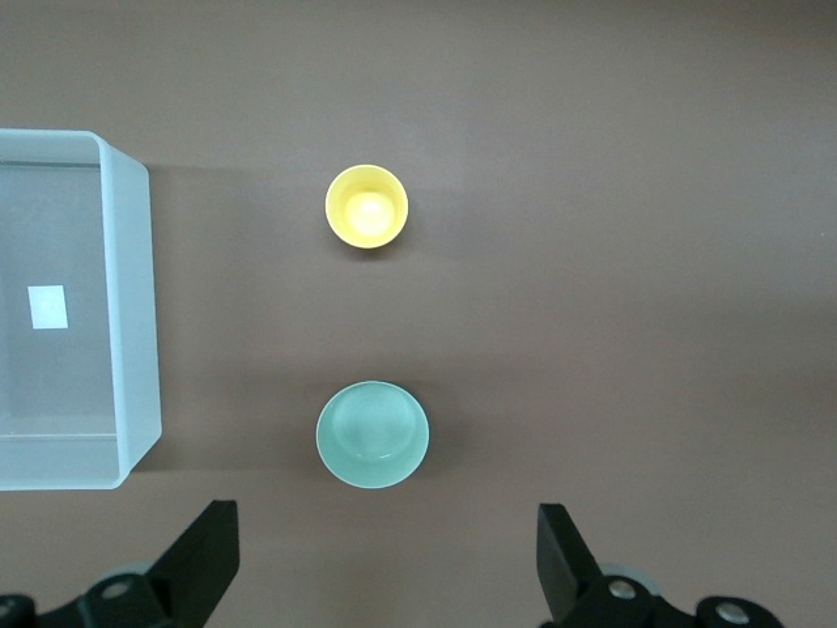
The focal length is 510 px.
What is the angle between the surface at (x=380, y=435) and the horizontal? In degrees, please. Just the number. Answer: 2
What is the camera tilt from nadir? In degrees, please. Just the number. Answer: 8
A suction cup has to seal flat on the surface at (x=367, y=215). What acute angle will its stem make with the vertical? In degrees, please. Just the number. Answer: 2
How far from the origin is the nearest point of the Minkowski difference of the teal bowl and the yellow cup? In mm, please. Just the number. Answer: 151
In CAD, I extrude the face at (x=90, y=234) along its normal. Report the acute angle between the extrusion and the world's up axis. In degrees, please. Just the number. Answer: 0
